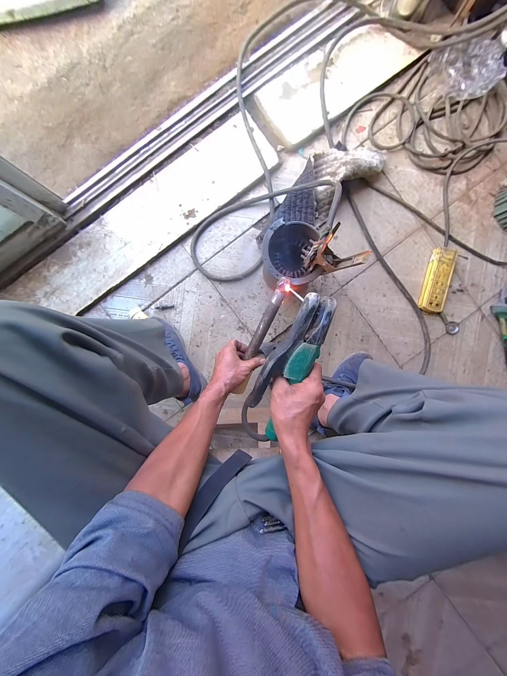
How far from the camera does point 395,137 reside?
26.33 inches

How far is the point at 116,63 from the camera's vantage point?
0.589 m

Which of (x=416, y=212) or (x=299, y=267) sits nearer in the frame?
(x=299, y=267)

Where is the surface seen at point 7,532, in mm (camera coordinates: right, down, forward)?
(-575, 454, 549)

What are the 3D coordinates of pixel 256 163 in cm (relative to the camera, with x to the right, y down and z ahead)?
(1.0, -48.3, 65.3)

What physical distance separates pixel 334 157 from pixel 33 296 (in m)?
0.893

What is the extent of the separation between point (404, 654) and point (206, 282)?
1303 millimetres

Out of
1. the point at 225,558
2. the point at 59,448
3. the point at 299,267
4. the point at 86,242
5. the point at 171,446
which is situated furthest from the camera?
the point at 86,242

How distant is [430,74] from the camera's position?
2.156 feet

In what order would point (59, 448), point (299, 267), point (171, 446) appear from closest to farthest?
point (59, 448), point (171, 446), point (299, 267)

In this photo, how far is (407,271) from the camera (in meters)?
0.688

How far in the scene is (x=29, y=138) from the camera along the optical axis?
1.889ft

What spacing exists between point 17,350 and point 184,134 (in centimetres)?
70.8

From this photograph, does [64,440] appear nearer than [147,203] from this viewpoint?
Yes

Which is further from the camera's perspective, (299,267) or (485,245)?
(485,245)

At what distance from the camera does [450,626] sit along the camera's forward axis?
0.726 m

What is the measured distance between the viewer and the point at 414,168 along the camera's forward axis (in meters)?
0.669

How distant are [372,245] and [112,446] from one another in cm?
75.8

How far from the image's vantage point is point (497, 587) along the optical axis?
2.381 ft

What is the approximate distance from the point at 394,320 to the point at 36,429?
31.10 inches

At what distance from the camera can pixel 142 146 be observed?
642 millimetres

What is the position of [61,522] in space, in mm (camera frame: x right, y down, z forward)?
(-209, 200, 256)

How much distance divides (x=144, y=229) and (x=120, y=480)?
0.622 meters
